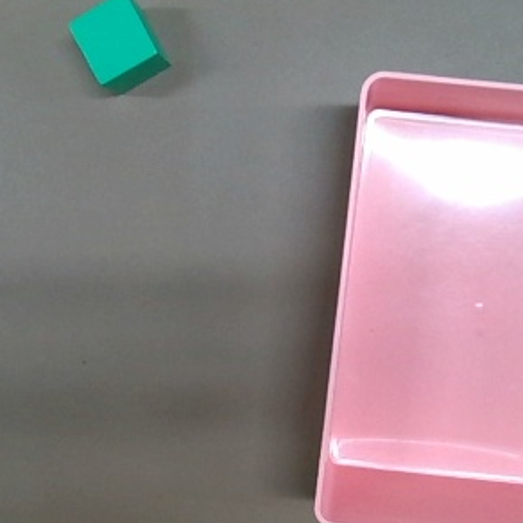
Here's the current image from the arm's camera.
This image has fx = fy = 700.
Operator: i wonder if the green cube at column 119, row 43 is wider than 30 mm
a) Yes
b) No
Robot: a
